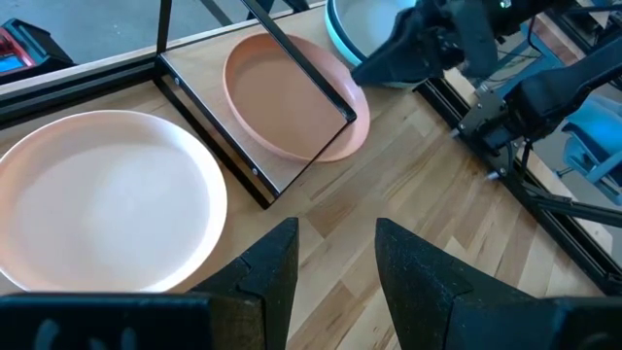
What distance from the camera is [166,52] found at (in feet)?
1.122

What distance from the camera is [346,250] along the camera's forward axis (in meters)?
0.386

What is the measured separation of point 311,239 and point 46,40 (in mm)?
943

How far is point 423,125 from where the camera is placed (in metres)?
0.572

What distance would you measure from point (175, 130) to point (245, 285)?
0.315 metres

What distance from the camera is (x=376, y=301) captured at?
0.373 meters

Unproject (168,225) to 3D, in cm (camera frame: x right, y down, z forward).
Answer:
(-14.2, 4.7, 30.8)

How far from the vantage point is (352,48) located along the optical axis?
43.7 centimetres

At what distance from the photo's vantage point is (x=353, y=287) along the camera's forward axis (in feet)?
1.206

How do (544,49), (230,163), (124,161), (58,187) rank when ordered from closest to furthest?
(58,187)
(124,161)
(230,163)
(544,49)

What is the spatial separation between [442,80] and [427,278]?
65.3cm

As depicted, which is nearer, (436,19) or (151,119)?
(436,19)

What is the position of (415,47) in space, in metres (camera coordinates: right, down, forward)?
(0.092, -0.117, 0.281)

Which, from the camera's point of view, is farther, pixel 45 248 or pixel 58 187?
pixel 58 187

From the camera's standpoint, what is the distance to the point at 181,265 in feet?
0.961

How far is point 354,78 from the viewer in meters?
0.315

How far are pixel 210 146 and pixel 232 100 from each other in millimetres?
64

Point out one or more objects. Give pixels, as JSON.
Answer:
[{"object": "black frame rods", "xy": [258, 180]}]
